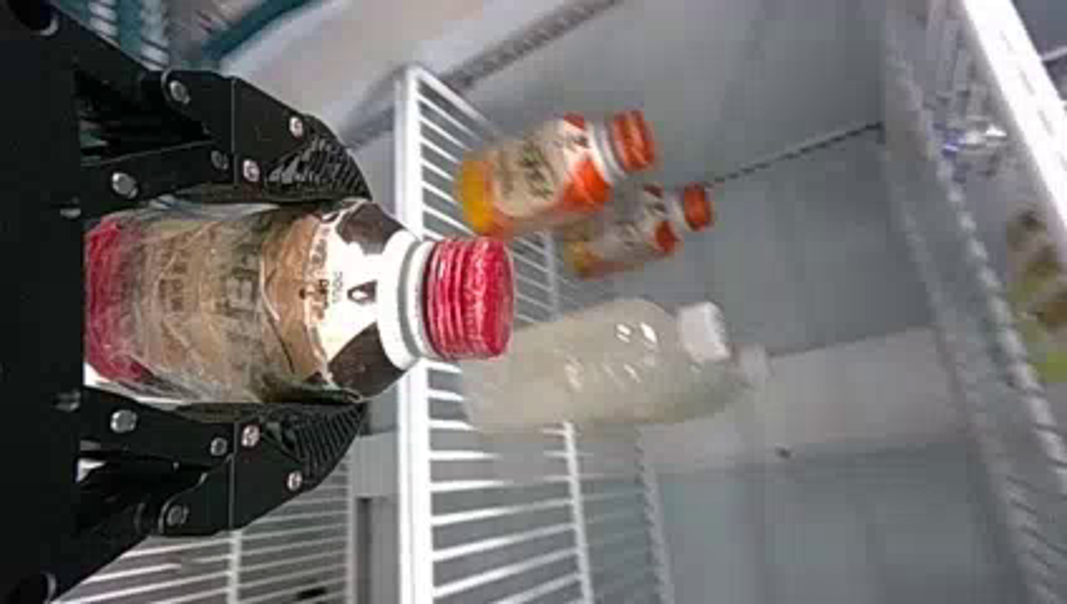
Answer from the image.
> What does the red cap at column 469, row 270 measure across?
1.0 inches
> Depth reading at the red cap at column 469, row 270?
6.2 inches
